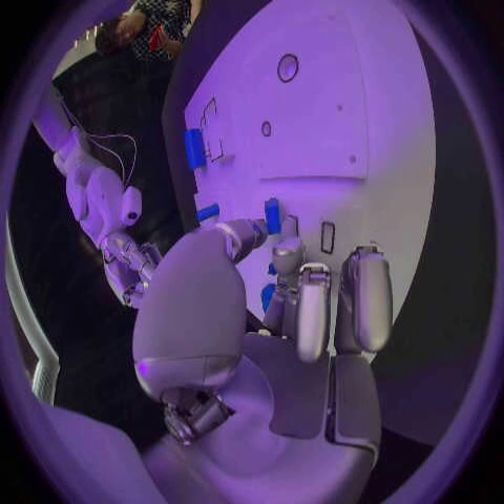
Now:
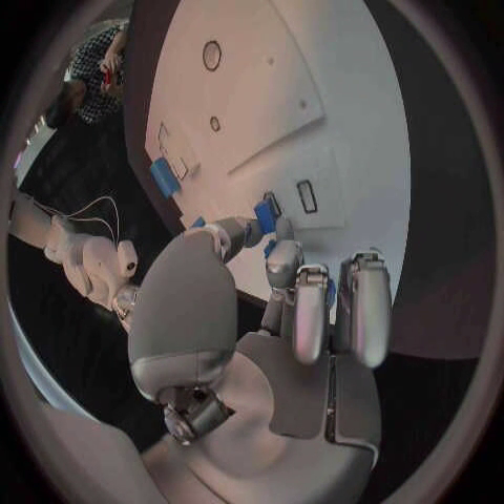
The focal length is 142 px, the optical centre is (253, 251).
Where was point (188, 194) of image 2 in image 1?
[212, 177]
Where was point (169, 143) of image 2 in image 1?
[213, 120]
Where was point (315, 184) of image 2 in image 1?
[338, 230]
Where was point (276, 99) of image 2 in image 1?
[331, 141]
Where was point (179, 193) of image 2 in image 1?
[202, 171]
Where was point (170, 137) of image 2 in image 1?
[216, 115]
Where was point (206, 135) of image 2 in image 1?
[252, 134]
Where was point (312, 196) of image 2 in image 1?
[332, 239]
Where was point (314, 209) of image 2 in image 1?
[330, 251]
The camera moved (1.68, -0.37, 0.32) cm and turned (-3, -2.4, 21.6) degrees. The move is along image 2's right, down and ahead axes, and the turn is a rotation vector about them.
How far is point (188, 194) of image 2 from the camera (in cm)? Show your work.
Same point in image 1: (212, 177)
Lens distortion: too large to triangulate
Depth ~ 24.4 cm
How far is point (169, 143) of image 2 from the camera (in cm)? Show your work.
Same point in image 1: (213, 120)
Lens distortion: too large to triangulate
Depth ~ 15.9 cm
